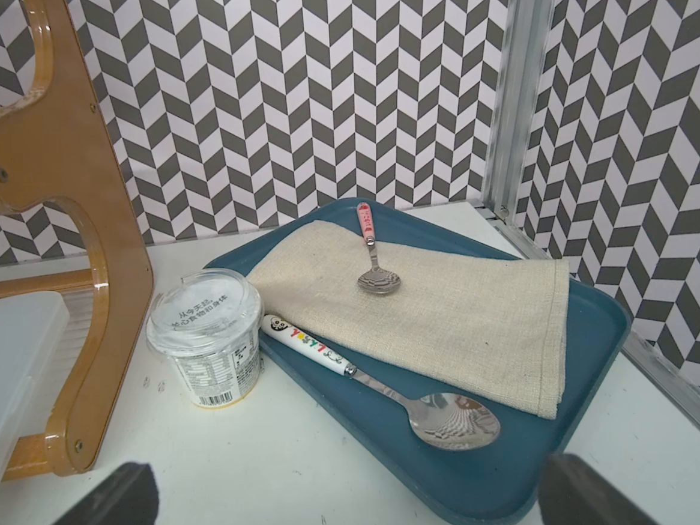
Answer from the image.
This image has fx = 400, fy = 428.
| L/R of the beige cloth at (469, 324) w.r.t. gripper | right |
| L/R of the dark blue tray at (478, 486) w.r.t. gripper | right |
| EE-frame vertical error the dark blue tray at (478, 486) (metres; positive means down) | +0.11 |
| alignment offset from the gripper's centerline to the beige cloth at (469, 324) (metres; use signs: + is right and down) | (+0.11, +0.09) |
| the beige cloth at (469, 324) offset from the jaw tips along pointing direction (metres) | 0.17 |
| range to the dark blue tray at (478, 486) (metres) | 0.21 |
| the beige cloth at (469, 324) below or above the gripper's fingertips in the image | above |
